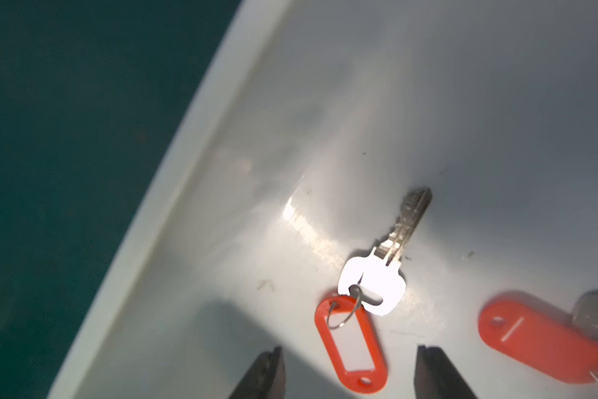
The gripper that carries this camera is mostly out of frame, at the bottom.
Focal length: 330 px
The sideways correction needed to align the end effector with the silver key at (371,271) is 0.2 in to the right.
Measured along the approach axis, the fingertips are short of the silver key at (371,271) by 1.5 in.
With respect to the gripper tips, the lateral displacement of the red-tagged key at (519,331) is 2.4 in to the right.
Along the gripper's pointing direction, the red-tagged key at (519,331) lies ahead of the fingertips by 1.1 in.
